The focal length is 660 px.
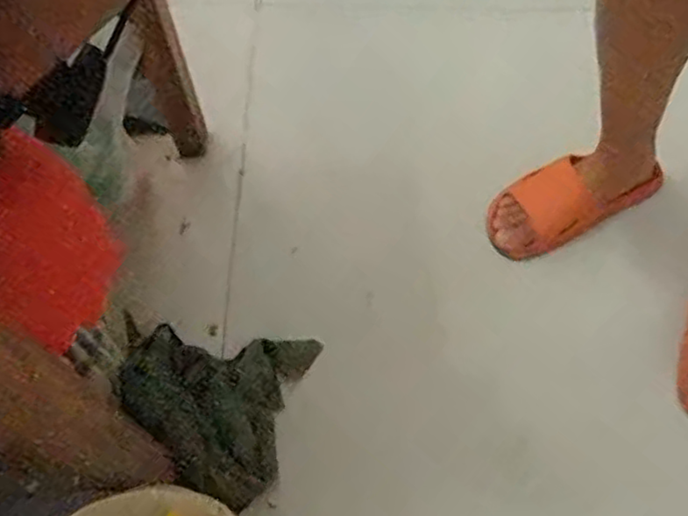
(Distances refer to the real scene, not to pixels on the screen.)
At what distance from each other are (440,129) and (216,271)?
383 millimetres

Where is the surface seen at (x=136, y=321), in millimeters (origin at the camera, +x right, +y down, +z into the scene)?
(-233, 73, 760)

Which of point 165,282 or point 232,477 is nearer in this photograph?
point 232,477

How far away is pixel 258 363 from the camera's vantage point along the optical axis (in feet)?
2.39

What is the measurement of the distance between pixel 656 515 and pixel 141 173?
2.433ft

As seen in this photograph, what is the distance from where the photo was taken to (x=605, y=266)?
91.2cm

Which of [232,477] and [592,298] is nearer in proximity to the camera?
[232,477]

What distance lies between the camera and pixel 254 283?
33.08 inches

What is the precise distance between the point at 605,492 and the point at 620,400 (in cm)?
13.0

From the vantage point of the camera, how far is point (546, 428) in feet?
2.61

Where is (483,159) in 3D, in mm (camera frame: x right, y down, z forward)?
(201, -140, 941)

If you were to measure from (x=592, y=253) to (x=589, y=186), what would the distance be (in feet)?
0.48

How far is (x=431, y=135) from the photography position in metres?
0.96

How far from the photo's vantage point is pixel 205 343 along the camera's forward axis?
30.87 inches

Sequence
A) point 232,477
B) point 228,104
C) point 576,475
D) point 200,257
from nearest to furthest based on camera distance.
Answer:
point 232,477
point 576,475
point 200,257
point 228,104

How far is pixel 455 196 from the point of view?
36.44 inches

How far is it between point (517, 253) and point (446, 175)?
18.0cm

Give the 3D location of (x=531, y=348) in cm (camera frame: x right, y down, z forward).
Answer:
(25.3, 12.1, 85.8)

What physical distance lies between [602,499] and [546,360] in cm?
19.5

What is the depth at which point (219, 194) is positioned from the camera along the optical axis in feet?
2.96

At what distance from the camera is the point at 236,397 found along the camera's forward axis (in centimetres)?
70.1

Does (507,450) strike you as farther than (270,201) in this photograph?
No

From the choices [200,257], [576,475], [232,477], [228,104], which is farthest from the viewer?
[228,104]
